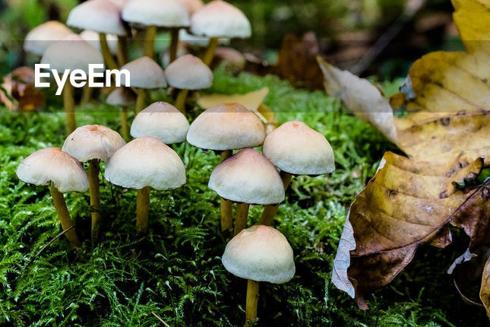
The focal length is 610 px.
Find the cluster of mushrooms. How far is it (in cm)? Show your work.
Location: (171, 129)
Edges: (36, 26), (293, 264)
Span in pixels = sqrt((293 - 36)^2 + (264 - 26)^2) = 350 px
Real span ≈ 11.0 cm
Distance = focal length * real span / span in pixels = 610 * 11.0 / 350 = 19.2 cm
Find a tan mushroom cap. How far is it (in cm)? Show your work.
Location: (146, 166)
Edges: (107, 163), (184, 168)
Span in pixels = sqrt((184 - 107)^2 + (168 - 163)^2) = 77 px
Real span ≈ 2.3 cm
Distance = focal length * real span / span in pixels = 610 * 2.3 / 77 = 18.2 cm
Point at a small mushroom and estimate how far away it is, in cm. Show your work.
Location: (226, 138)
Edges: (223, 230), (227, 103)
Span in pixels = sqrt((227 - 223)^2 + (230 - 103)^2) = 127 px
Real span ≈ 4.1 cm
Distance = focal length * real span / span in pixels = 610 * 4.1 / 127 = 19.7 cm
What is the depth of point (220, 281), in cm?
19.1
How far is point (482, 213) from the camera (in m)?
0.186
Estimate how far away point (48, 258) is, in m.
0.193
